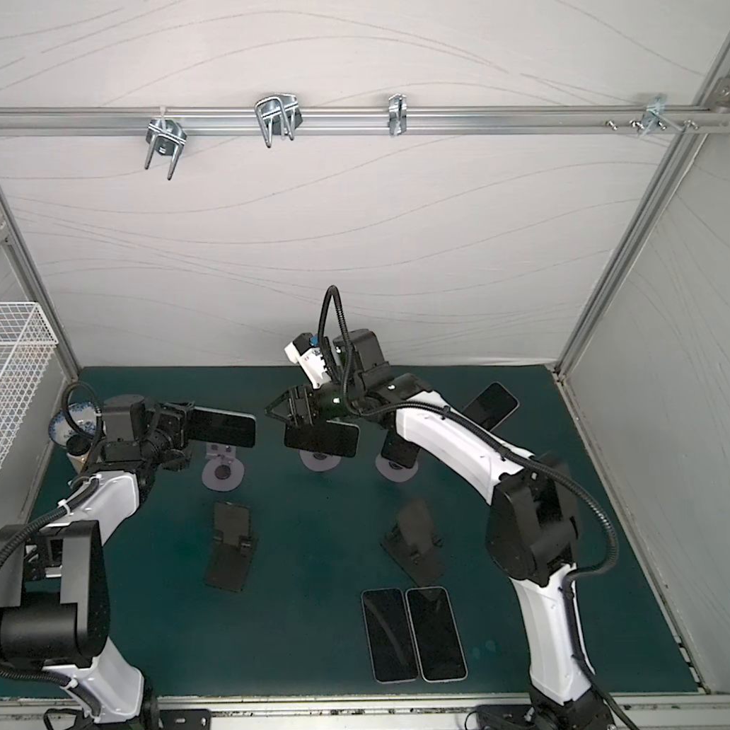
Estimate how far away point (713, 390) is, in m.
0.839
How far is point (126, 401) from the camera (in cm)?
74.6
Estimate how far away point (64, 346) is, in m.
1.187
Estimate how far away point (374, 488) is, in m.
1.079
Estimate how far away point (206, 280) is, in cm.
107.8
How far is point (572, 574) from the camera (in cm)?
57.0
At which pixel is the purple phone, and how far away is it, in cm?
(380, 613), 120.8 cm
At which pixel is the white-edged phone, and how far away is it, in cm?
(441, 656), 82.5 cm
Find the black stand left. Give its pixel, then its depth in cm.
(228, 557), 92.4 cm
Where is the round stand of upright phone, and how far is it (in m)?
(395, 471), 1.049 m
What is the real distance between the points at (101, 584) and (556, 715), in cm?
58.5
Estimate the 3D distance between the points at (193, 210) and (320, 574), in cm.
70.5
